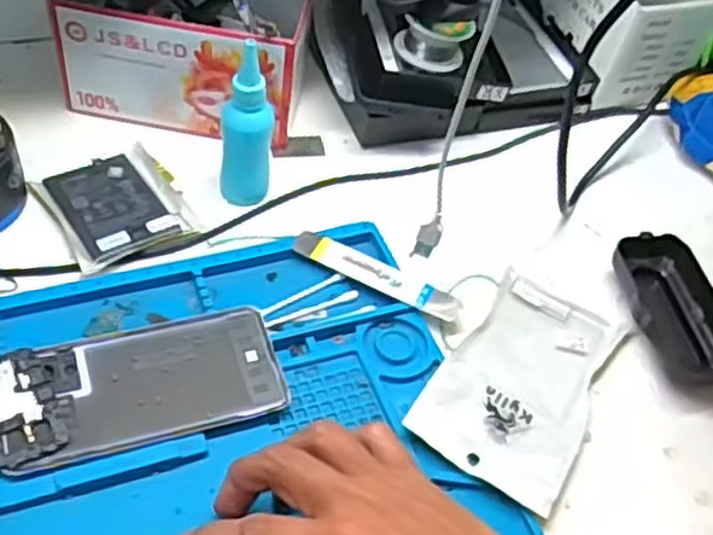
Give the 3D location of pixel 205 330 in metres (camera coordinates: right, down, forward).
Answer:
(-0.090, 0.037, 0.470)

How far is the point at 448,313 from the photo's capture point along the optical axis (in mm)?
508

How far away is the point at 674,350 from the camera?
21.24 inches

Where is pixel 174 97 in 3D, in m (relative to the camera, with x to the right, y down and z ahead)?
(-0.134, -0.125, 0.577)

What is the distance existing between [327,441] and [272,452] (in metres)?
0.028

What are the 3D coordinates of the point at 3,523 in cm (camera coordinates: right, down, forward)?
(-17.8, 12.9, 38.8)

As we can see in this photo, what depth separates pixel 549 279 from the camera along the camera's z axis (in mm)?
552

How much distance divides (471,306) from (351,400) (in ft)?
0.355

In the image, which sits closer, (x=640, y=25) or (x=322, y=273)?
(x=322, y=273)

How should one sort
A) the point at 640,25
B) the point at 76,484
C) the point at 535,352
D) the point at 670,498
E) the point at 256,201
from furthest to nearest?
the point at 640,25 → the point at 256,201 → the point at 535,352 → the point at 670,498 → the point at 76,484

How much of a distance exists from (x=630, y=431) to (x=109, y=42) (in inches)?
16.74

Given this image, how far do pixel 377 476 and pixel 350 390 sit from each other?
95 millimetres

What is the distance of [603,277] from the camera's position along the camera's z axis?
0.564 m

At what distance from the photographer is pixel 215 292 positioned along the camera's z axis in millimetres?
503

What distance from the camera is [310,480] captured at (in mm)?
369

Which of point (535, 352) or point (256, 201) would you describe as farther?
point (256, 201)

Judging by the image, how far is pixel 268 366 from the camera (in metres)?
0.463

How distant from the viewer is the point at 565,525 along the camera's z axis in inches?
17.22

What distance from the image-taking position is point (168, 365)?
17.80 inches

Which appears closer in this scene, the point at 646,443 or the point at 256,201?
the point at 646,443

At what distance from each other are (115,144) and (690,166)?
447 millimetres

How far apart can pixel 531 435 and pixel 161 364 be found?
0.214 meters

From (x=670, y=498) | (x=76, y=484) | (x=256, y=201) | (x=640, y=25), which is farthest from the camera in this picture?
(x=640, y=25)
